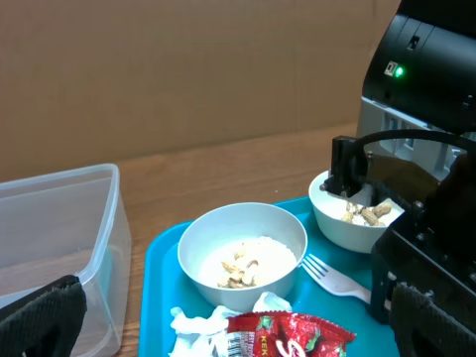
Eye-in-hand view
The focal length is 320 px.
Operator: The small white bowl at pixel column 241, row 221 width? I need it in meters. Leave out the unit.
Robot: 0.117
